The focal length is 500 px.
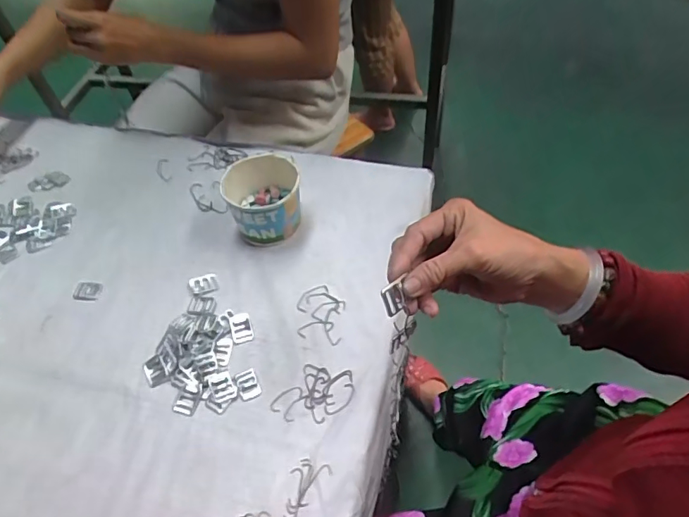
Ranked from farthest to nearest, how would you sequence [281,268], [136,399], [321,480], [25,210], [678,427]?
[25,210] → [281,268] → [136,399] → [321,480] → [678,427]

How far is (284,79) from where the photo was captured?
75.9 cm

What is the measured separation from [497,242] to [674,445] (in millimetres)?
157

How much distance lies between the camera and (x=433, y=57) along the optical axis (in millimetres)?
1477

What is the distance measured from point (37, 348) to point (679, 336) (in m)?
0.619

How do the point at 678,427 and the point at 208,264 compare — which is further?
the point at 208,264

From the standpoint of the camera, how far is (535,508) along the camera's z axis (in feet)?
1.426

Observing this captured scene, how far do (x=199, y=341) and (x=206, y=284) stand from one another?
0.079m

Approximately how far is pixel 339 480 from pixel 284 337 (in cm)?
15.9

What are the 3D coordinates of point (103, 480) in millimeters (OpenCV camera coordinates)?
(-222, 204, 462)

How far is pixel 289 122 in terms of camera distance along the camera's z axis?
2.774 ft

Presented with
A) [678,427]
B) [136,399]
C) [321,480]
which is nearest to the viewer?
[678,427]

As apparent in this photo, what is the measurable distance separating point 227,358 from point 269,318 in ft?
0.211

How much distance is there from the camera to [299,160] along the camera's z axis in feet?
2.295

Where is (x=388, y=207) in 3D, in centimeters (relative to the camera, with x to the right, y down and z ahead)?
(5.7, -6.6, 64.6)

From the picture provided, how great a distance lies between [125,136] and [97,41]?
0.448 ft

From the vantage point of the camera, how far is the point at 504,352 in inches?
54.80

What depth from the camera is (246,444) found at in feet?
1.562

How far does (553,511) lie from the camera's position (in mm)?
404

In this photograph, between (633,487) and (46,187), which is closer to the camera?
(633,487)

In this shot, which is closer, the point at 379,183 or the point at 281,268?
the point at 281,268

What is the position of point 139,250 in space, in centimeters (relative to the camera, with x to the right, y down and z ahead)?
(-25.6, -1.0, 62.5)

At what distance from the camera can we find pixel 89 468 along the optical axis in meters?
0.470
